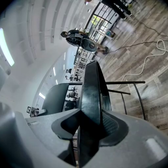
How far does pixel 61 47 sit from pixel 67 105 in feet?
15.027

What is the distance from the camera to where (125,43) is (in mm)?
601

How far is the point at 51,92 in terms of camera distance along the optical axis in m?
0.354

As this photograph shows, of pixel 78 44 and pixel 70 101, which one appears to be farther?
pixel 70 101

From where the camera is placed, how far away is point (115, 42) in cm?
94.0

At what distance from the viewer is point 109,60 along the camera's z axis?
1.059 metres

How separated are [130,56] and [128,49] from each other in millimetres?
188

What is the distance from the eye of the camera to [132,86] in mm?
450

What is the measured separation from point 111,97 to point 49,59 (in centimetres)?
367.2

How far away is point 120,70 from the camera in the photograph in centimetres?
70.1

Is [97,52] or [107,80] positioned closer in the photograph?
[107,80]

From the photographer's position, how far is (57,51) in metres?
3.171

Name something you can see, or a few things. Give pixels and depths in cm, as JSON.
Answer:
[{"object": "seat", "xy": [91, 88], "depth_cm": 10.9}]

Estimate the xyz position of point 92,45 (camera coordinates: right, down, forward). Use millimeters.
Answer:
(193, -993, 1086)

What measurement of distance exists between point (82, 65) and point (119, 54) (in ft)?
8.483

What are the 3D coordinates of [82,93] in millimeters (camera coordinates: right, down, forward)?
(-3, 23, 113)

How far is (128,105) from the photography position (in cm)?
44.2

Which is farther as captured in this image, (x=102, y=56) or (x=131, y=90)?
(x=102, y=56)
